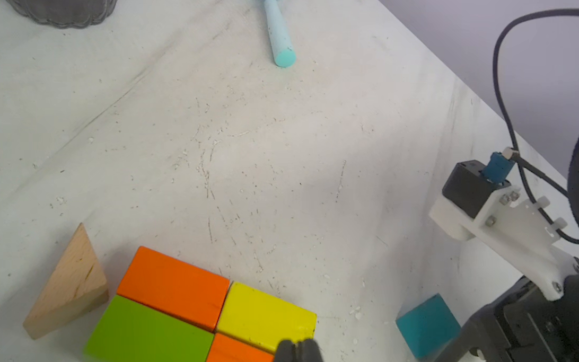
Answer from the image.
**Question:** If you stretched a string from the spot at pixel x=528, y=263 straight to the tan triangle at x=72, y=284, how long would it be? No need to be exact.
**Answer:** The distance is about 27 centimetres.

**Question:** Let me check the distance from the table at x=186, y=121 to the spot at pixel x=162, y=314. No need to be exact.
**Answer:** They're about 17 centimetres apart.

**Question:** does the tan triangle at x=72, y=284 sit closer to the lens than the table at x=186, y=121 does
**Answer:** Yes

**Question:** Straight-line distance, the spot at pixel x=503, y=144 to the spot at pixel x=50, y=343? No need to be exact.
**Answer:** Somewhere around 55 centimetres.

